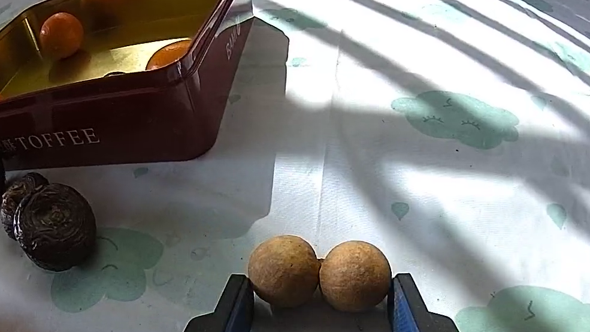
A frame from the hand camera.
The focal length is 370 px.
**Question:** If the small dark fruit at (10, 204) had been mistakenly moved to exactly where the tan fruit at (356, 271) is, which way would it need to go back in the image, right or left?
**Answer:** Left

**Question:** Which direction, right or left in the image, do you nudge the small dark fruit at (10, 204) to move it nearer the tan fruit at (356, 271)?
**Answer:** Right

